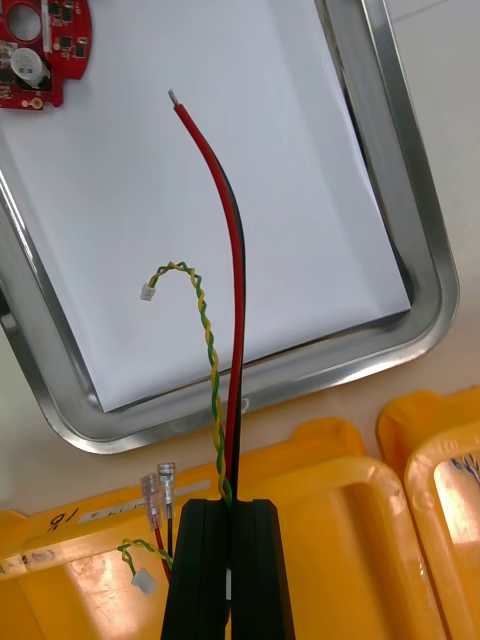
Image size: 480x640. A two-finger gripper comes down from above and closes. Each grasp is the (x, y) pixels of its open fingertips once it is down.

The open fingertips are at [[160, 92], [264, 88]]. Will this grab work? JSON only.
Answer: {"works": false, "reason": "misses"}

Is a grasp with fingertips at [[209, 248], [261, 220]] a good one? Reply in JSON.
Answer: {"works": true}

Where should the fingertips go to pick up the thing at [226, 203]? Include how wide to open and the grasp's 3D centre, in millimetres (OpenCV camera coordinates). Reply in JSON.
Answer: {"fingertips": [[202, 208], [252, 191]], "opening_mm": 28, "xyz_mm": [-2, -63, 208]}

